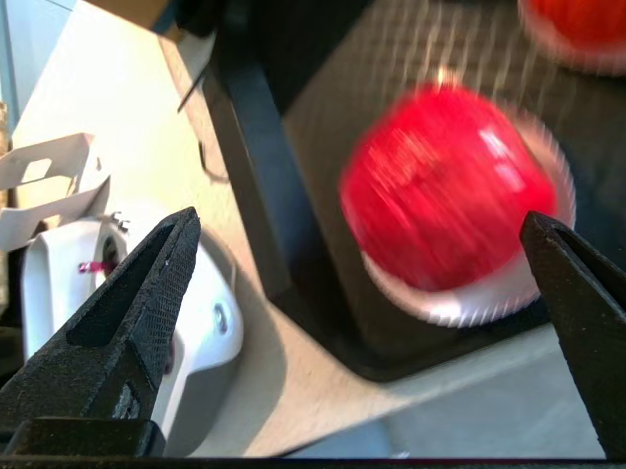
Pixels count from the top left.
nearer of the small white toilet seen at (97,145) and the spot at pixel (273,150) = small white toilet not found
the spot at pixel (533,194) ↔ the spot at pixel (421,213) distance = 3.7 centimeters
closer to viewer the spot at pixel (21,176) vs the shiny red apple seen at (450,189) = the shiny red apple seen at (450,189)
